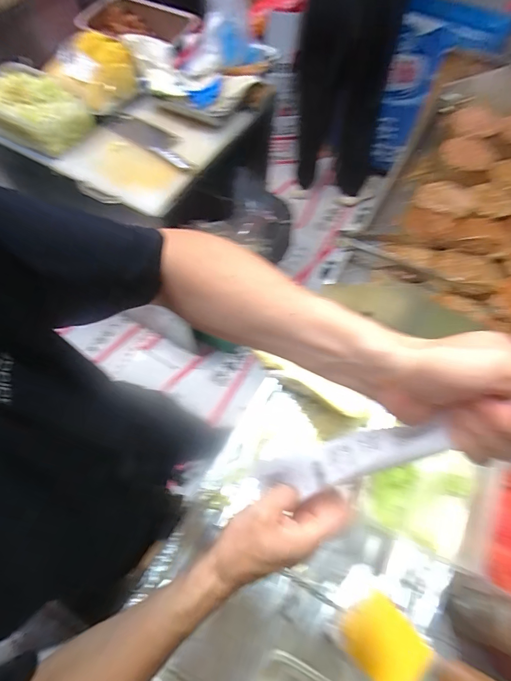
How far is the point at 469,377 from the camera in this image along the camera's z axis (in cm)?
22.0

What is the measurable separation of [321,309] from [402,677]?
0.494 metres

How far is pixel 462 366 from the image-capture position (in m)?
0.220

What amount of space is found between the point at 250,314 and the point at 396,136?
1.818 metres

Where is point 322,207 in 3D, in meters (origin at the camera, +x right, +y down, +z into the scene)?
(0.343, -0.685, 1.860)

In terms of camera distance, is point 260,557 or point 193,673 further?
point 193,673

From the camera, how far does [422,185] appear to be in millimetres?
752

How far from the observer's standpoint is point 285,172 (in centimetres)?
191.1

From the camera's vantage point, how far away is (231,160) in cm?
108.2

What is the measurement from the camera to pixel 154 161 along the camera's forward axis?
88.5 cm

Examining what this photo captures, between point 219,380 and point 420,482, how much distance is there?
3.223 feet

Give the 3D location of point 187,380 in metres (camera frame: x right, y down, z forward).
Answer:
(-0.280, 0.167, 1.487)

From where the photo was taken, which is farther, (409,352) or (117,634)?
(117,634)

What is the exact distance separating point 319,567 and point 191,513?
21.8cm

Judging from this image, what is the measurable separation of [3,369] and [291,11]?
1649 millimetres

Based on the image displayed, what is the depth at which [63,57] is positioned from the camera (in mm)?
906

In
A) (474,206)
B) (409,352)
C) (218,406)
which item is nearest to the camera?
(409,352)

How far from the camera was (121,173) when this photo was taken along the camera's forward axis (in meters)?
0.885

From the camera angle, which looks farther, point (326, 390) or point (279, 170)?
point (279, 170)

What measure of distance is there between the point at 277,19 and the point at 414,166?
39.57 inches

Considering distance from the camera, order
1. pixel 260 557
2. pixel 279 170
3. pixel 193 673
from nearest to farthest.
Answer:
1. pixel 260 557
2. pixel 193 673
3. pixel 279 170

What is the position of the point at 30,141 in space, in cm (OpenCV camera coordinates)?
(-51.9, -46.0, 83.3)

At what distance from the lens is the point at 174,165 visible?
87.0 cm
